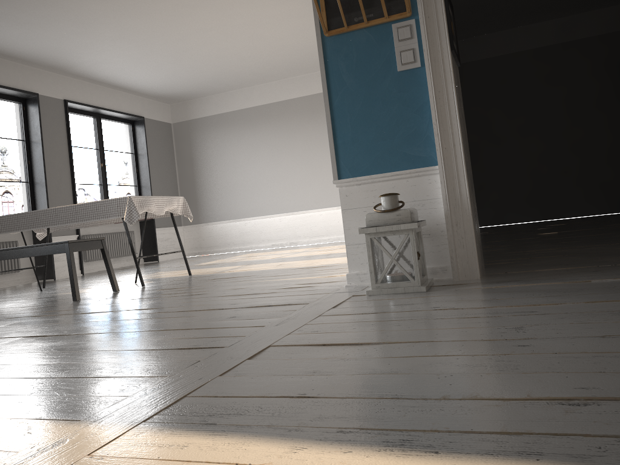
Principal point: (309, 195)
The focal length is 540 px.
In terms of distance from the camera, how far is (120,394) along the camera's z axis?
1.37m

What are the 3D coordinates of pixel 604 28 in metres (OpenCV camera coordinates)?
(4.31, -2.45, 7.84)

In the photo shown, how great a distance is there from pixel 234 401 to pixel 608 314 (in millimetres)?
1157

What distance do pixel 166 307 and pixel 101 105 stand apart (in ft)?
21.7

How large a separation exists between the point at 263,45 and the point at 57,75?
3.10 m

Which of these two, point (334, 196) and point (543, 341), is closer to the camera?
point (543, 341)

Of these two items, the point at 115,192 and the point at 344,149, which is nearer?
the point at 344,149

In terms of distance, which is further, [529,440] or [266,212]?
[266,212]

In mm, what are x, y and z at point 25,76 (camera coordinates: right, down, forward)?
(-3930, -1646, 7391)

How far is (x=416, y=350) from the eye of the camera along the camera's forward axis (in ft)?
4.79

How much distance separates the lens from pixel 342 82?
2.98m

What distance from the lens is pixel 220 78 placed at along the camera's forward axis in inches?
360

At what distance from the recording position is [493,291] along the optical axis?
7.44 feet

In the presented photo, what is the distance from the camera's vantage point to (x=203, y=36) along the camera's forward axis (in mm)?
7123

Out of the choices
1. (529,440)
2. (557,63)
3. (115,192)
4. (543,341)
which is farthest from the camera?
(115,192)

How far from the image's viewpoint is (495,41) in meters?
8.38

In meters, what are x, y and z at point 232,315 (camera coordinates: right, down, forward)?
(-0.35, 0.54, 2.43)

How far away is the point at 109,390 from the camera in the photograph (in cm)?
142

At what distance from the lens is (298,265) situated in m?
4.93

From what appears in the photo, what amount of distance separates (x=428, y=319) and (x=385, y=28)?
1694 millimetres

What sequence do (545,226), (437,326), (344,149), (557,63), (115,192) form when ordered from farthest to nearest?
(115,192)
(557,63)
(545,226)
(344,149)
(437,326)

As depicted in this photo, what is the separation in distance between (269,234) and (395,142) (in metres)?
7.04

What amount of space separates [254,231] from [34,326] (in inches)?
275
